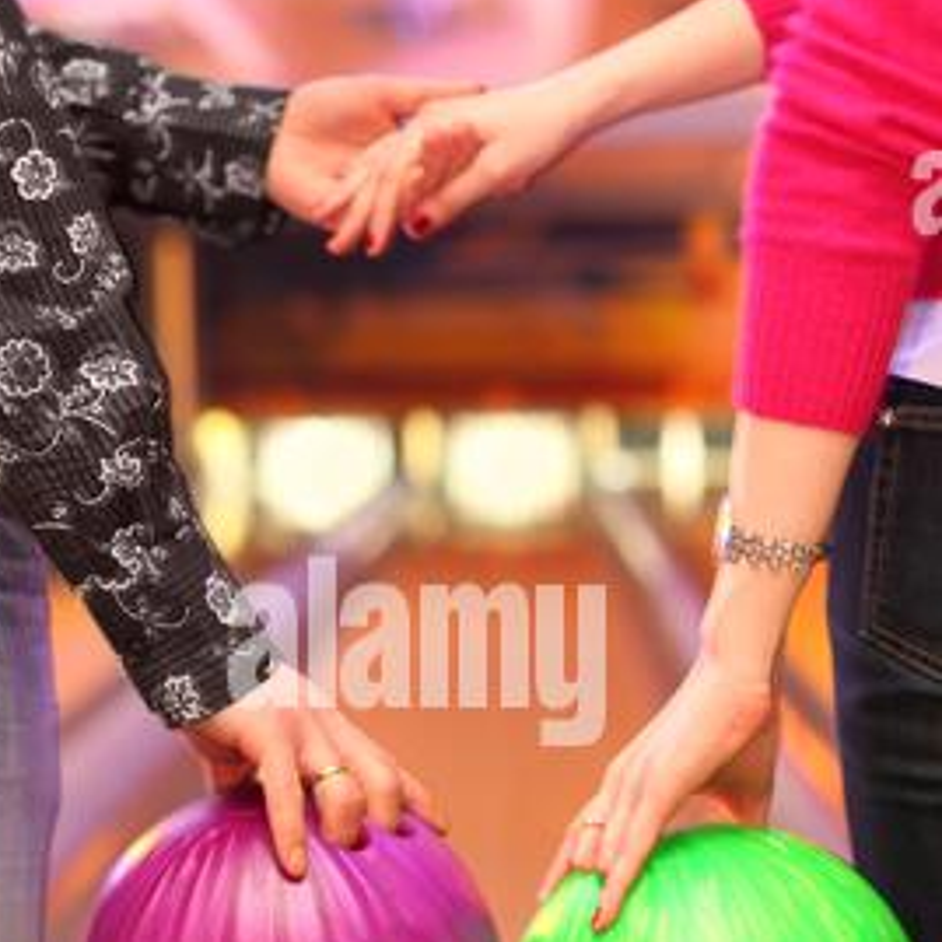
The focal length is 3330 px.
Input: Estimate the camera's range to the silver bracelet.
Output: 1.68 m
